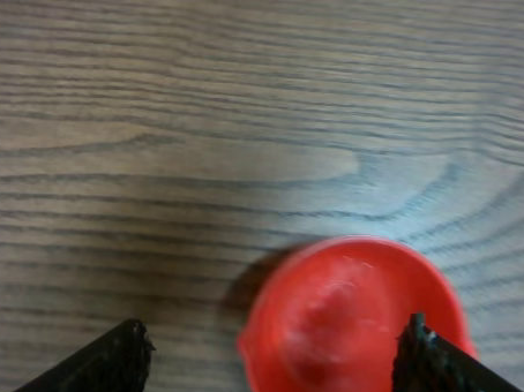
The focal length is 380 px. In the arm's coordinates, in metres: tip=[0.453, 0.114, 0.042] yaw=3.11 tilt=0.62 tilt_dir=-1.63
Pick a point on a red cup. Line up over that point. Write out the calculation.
Red cup: at (353, 311)
Going straight down, the gripper lands at: (274, 322)
Gap right in the picture ~ 0.028 m
Gap up in the picture ~ 0.004 m
Picture right, in the arm's axes = (cos(yaw), sin(yaw)) = (cos(3.11), sin(3.11)) = (-1.000, 0.032)
Picture up, in the arm's axes = (-sin(yaw), cos(yaw)) = (-0.032, -1.000)
Move = gap right * picture right + gap up * picture up = 0.028 * (-1.000, 0.032) + 0.004 * (-0.032, -1.000) = (-0.028, -0.003) m
New position = tip + move = (0.453, 0.114) + (-0.028, -0.003) = (0.425, 0.111) m
Distance to move = sqrt((-0.028)**2 + (-0.003)**2) = 0.028 m
Lined up before the move (within 0.02 m)? 0.028 >= 0.02, so no
